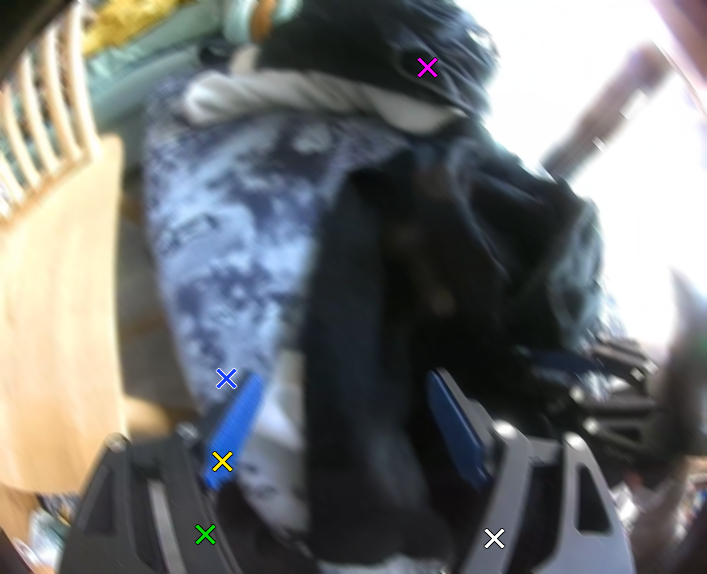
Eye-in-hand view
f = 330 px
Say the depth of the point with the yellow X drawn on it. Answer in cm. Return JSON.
{"estimate_cm": 6.4}

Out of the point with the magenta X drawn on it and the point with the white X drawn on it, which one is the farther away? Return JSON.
{"estimate": "point with the magenta X drawn on it"}

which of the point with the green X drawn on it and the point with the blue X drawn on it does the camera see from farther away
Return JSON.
{"estimate": "point with the blue X drawn on it"}

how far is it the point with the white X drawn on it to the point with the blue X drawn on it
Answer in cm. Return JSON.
{"estimate_cm": 22.0}

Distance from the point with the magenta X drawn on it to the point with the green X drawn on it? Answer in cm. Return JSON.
{"estimate_cm": 39.2}

